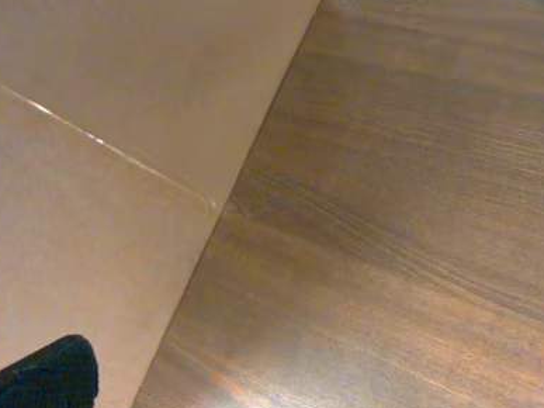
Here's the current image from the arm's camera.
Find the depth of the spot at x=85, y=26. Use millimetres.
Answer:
478 mm
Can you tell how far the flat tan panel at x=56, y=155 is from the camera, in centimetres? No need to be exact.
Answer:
50 cm
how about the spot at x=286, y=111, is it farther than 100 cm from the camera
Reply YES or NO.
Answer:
NO
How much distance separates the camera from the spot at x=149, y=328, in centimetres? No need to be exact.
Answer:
66 cm
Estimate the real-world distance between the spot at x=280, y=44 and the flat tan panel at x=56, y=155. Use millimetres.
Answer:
363 mm
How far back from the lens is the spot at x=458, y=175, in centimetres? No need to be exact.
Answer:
55 cm
